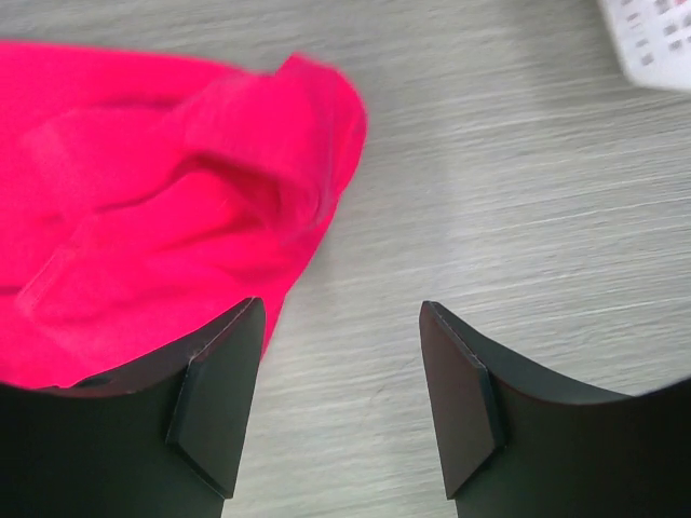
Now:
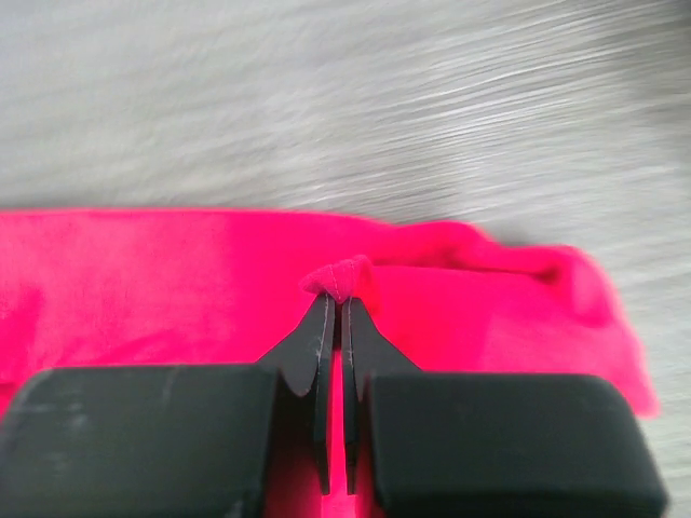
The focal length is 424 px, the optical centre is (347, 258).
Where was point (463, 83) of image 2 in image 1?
out of view
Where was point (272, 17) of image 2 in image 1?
out of view
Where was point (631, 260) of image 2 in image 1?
[469, 113]
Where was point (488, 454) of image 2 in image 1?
on the gripper
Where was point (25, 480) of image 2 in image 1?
on the gripper
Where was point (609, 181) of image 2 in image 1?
[458, 39]
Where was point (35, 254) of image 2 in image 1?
out of view
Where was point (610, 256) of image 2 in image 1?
[453, 108]
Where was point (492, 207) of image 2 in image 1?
[354, 57]
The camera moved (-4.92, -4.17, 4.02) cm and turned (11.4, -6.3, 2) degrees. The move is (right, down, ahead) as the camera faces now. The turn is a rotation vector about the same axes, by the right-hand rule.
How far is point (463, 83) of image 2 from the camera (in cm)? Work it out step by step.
In image 1: out of view, so can't triangulate
Depth by eye ≈ 23.1 cm
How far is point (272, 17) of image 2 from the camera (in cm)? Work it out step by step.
In image 1: out of view, so can't triangulate
Depth by eye ≈ 23.8 cm
